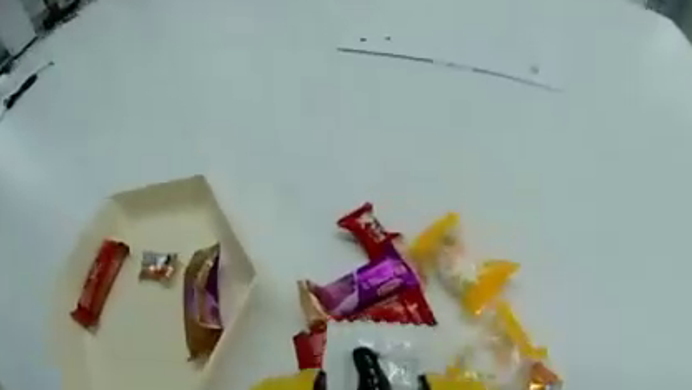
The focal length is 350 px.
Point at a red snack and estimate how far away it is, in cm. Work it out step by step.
Position in the image: (374, 238)
Edge pixels: (354, 213), (388, 251)
Size in pixels = √((388 - 354)² + (251 - 213)²) = 51 px
Physical size ≈ 3.9 cm
Distance from the camera = focal length · physical size / size in pixels = 350 · 3.9 / 51 = 26.8 cm
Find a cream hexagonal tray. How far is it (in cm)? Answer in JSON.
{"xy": [126, 367], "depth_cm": 20.7}
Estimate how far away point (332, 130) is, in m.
0.334
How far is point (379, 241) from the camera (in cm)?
25.1
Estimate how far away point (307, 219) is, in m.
0.278
